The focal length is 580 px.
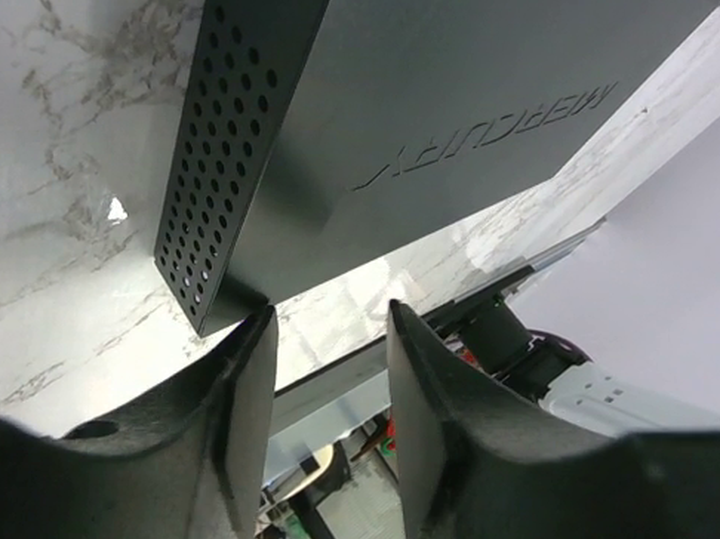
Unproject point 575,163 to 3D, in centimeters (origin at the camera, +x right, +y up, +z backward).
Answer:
(13.6, 6.7, -37.1)

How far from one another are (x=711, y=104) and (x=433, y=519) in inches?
22.63

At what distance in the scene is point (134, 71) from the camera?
0.092 m

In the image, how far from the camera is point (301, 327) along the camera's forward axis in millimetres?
291

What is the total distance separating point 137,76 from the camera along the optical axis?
0.093 meters

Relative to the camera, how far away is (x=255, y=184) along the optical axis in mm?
98

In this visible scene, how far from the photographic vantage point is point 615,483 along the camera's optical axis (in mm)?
34

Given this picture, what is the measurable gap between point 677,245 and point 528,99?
28.65 inches

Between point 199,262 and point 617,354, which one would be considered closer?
point 199,262

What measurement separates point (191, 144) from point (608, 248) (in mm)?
818

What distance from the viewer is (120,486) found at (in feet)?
0.155

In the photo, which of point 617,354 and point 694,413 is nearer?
point 694,413

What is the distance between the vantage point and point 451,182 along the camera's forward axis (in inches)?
6.19

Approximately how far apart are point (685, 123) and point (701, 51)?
0.712 feet

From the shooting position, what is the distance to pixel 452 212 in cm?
18.2

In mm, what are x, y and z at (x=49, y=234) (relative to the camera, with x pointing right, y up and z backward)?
(-62, 7, -113)

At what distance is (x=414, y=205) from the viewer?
0.507 feet

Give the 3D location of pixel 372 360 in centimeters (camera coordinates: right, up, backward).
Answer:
(1.0, -7.9, -51.0)

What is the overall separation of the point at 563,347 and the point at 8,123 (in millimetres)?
560

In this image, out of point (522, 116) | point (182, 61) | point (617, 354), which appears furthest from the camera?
point (617, 354)

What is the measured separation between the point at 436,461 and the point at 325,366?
0.362 metres

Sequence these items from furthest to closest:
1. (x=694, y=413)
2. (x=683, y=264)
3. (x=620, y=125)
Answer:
(x=683, y=264) > (x=694, y=413) > (x=620, y=125)

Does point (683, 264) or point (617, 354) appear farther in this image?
point (617, 354)
